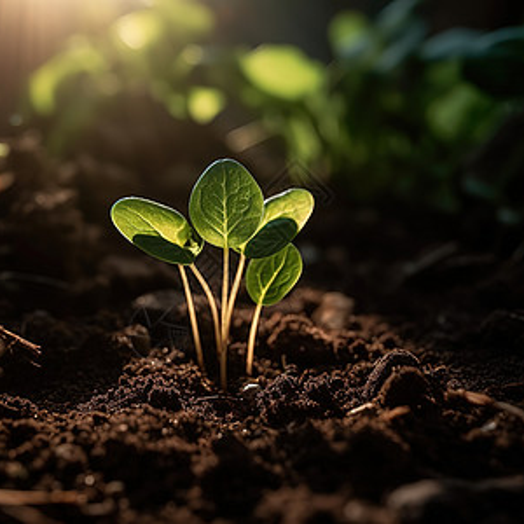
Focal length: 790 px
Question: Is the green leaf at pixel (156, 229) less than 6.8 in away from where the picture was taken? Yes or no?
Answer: no

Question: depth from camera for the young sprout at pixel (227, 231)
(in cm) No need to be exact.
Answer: 23 cm

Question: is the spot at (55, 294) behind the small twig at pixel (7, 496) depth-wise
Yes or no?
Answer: yes

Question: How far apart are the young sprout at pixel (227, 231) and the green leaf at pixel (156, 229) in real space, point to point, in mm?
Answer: 21 mm

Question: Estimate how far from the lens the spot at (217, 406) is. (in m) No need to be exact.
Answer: 0.24 m

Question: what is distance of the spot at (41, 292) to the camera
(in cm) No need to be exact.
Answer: 31 cm

